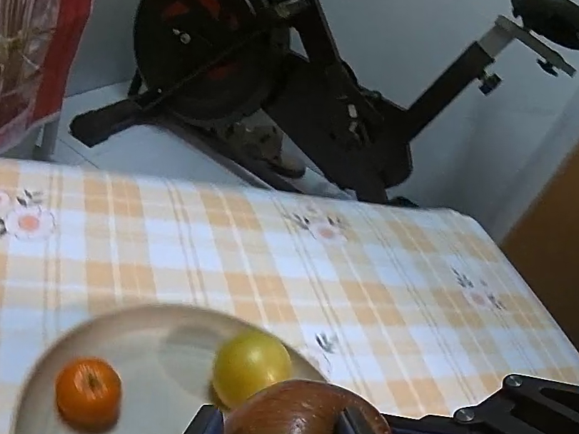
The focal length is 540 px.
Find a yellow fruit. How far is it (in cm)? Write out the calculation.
Position in the image: (253, 367)
Edge pixels: (210, 386), (284, 345)
Apparent size = √((284 − 210)² + (386 − 345)²) = 85 px
True size ≈ 4.9 cm
Depth = focal length × true size ÷ apparent size = 540 × 4.9 ÷ 85 = 31.1 cm
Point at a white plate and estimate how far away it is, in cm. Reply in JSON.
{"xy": [118, 330], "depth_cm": 30.2}
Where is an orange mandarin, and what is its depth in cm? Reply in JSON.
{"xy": [89, 392], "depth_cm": 25.6}
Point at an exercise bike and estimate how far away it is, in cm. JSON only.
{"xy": [288, 46], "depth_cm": 120.7}
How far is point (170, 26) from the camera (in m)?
1.272
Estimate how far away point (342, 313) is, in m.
0.426
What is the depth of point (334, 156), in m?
1.275
